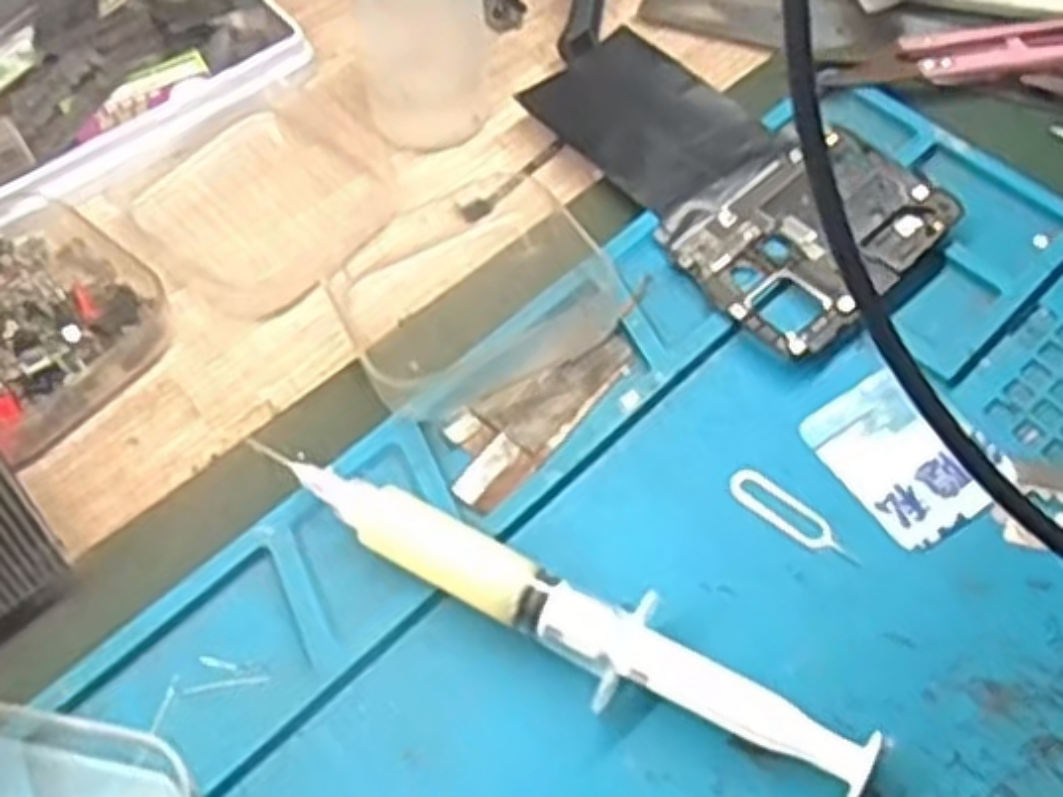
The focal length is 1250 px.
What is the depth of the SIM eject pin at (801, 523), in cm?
28.1
